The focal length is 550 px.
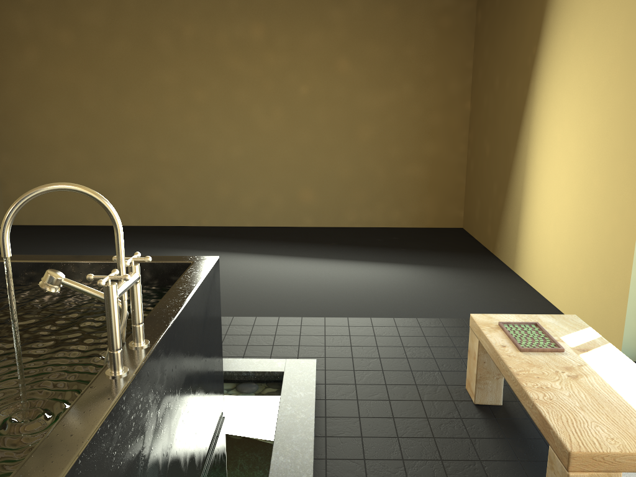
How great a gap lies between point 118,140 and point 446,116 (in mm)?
3791

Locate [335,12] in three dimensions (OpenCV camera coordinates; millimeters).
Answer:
(189, -2400, 6080)

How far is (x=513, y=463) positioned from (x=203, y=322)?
1350 millimetres

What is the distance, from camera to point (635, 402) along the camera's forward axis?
1887 millimetres

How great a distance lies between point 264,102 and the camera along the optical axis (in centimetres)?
629

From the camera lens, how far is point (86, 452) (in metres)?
1.05

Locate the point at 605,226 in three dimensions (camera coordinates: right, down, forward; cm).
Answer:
(170, -2, 326)

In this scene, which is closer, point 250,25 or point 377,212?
point 250,25

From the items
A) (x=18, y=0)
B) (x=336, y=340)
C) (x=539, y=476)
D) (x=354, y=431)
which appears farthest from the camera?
(x=18, y=0)

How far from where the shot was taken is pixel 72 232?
6246 mm

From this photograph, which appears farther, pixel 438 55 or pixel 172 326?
pixel 438 55

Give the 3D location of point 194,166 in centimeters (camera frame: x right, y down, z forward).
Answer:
(-144, -75, 645)

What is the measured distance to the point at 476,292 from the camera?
4.26 meters

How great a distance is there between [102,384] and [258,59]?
213 inches

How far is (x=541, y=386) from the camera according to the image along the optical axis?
6.53 ft

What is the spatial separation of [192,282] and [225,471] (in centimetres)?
75

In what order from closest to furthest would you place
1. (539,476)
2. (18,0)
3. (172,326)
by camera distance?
(172,326) → (539,476) → (18,0)

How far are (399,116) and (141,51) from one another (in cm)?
301

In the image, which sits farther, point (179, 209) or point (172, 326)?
point (179, 209)

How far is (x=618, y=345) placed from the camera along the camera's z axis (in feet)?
10.2

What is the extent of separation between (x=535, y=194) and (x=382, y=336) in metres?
1.86

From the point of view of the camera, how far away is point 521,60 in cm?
466

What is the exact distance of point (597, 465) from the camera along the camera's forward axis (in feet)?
5.31
